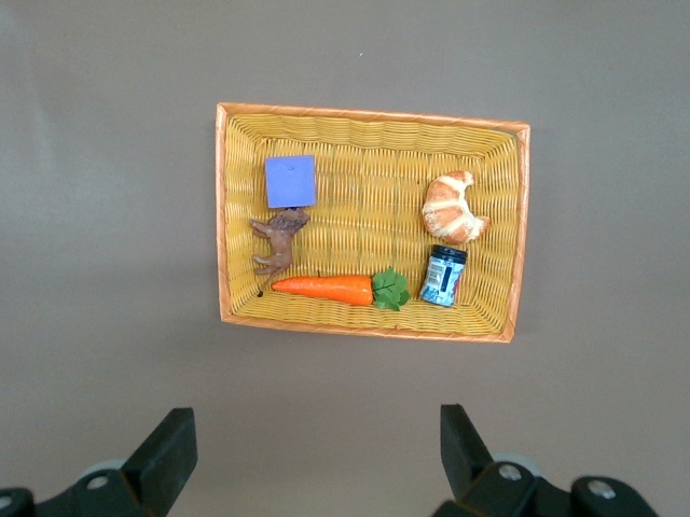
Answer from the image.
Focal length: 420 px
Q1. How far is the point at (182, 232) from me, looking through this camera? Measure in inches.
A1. 23 inches

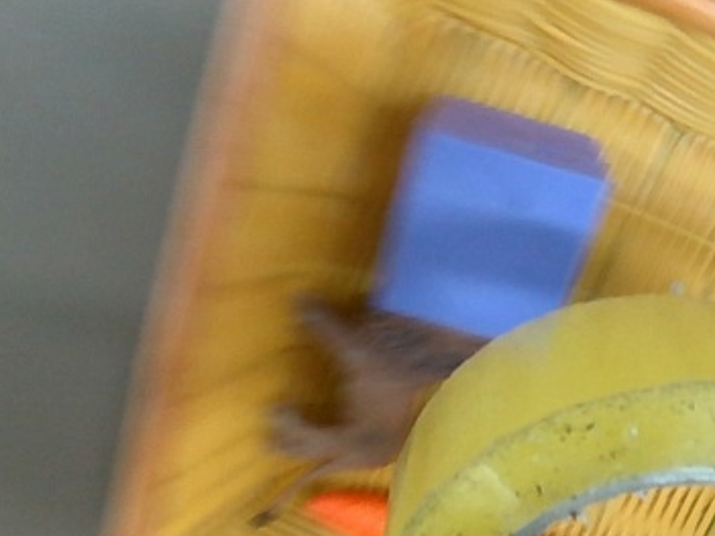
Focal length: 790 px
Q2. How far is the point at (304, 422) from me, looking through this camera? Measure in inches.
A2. 13 inches

